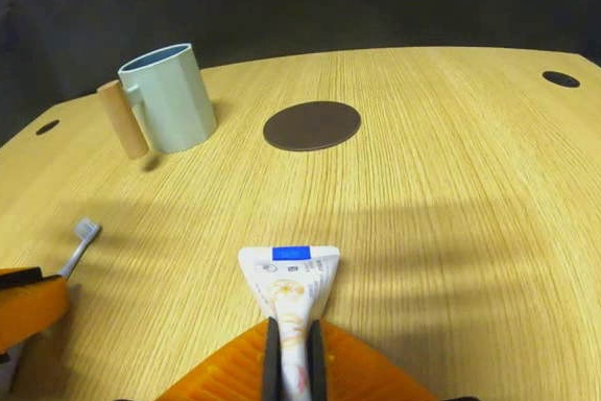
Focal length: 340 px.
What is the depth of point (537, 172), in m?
0.192
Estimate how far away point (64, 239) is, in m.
0.228
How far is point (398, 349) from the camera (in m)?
0.127
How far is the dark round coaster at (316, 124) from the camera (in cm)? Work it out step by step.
Real size: about 8.6 cm
Edge pixels: (263, 133), (360, 119)
Size in pixels = sqrt((360 - 263)^2 + (133 - 119)^2) = 98 px
Distance from the camera = focal length * real size / size in pixels = 340 * 8.6 / 98 = 29.8 cm
